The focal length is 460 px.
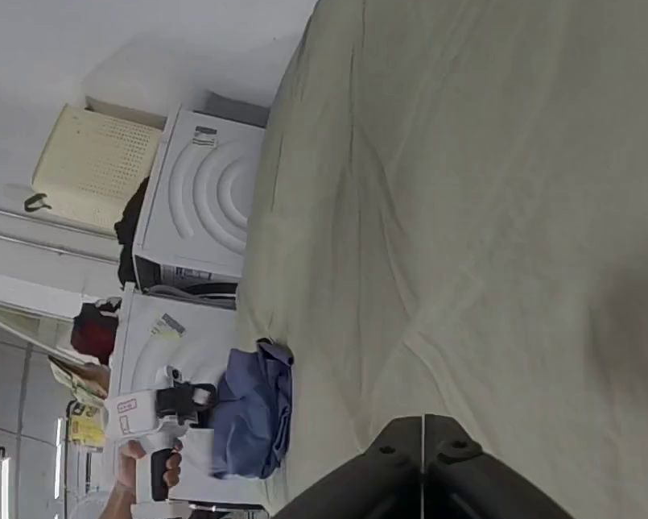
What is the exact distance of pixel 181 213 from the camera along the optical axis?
140.6cm

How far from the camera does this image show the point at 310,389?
1.521 ft

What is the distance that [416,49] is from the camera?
326 mm

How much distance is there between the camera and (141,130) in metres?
1.72

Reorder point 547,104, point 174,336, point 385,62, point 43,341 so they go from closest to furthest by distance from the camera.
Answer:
point 547,104 → point 385,62 → point 174,336 → point 43,341

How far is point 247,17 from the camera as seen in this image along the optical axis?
1274mm

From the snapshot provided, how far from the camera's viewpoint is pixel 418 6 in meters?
0.34

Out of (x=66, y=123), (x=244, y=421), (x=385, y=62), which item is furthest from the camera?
(x=66, y=123)

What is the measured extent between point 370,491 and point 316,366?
37.9cm

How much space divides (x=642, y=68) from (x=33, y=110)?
2.31m

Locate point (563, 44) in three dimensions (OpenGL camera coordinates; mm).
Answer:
(101, 94, -164)

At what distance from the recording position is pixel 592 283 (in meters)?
0.14

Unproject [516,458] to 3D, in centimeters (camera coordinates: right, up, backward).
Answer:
(7.6, -8.4, -16.7)

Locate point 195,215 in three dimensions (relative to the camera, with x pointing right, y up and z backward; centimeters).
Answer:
(-41.0, 13.2, -141.9)

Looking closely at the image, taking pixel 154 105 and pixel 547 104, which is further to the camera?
pixel 154 105

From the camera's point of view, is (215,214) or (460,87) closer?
(460,87)

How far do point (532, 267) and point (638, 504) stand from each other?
102 mm

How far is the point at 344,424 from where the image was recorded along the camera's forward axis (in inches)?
14.08

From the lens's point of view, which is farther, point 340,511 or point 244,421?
point 244,421

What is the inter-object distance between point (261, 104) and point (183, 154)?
39.1cm

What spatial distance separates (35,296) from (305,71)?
226.0 centimetres

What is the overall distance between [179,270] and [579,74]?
134.0 cm

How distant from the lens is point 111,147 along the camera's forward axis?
164.9cm
